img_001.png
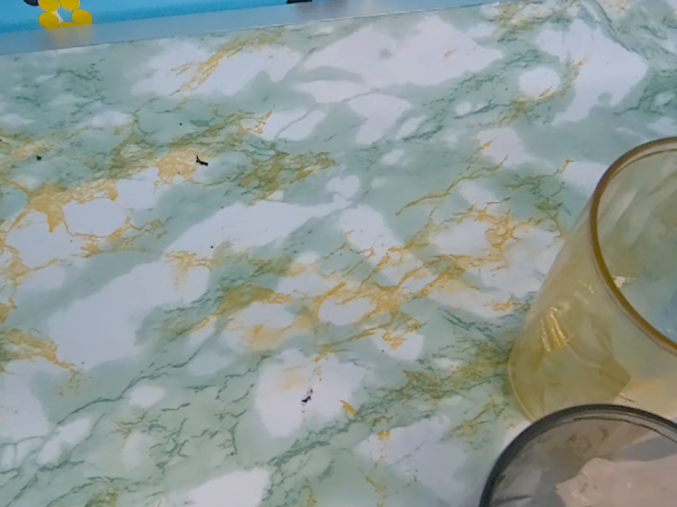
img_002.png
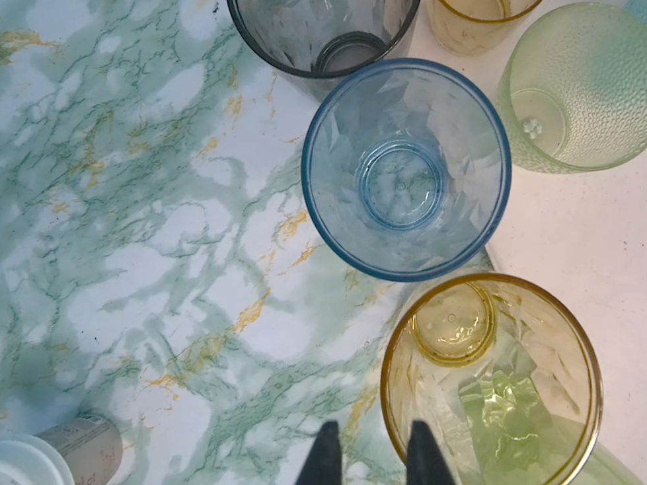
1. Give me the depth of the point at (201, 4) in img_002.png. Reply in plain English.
That's 33 cm.
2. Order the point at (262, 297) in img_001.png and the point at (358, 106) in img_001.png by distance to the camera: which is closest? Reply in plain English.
It's the point at (262, 297) in img_001.png.
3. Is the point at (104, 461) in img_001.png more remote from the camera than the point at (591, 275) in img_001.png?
Yes.
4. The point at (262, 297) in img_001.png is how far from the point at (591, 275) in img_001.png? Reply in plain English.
Roughly 19 cm in a straight line.
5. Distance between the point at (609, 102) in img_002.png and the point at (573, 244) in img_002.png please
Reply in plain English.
Around 12 cm, point to point.
